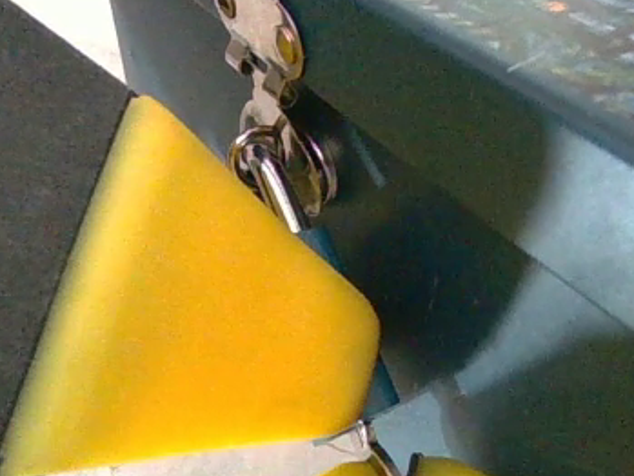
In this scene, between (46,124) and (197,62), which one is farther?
(197,62)

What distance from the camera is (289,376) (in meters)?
0.07

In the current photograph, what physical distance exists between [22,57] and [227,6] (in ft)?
0.13

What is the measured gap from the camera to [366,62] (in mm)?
77

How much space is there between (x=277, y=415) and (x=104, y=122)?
34 millimetres

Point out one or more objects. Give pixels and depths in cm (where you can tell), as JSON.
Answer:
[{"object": "key", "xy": [380, 456]}, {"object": "metal hasp", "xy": [258, 20], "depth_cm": 9.2}]

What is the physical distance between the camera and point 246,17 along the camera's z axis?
9.5cm

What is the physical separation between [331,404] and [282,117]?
0.04 metres

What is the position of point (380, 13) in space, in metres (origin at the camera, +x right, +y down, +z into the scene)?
(0.007, -0.023, 0.072)

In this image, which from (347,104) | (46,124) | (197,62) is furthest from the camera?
(197,62)

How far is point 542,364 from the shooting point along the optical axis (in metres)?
0.07

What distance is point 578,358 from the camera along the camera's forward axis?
66 mm

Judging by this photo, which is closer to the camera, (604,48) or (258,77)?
(604,48)

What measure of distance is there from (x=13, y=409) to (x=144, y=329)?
0.01m

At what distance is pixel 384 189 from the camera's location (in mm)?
89

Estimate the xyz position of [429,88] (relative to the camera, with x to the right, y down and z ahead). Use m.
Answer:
(0.011, -0.015, 0.069)

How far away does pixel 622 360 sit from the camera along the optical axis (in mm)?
61

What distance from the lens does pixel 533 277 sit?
69 millimetres
